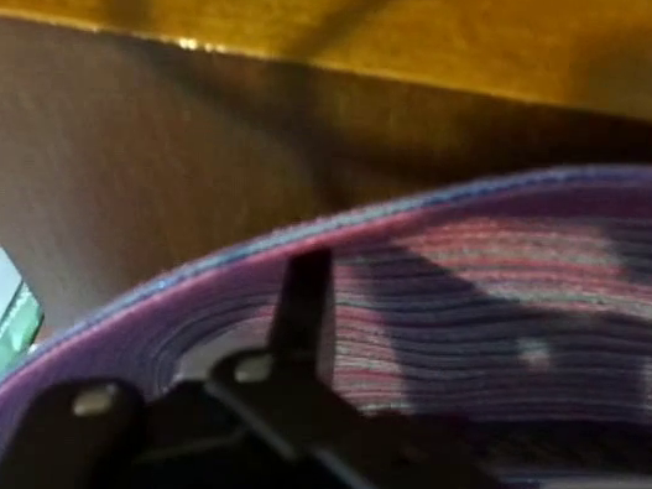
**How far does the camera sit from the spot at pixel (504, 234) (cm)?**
15.5 cm

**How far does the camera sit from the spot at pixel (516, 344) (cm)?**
17.6 cm

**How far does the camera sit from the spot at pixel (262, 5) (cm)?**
14.6 cm

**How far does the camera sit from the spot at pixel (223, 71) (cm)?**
14.7 cm

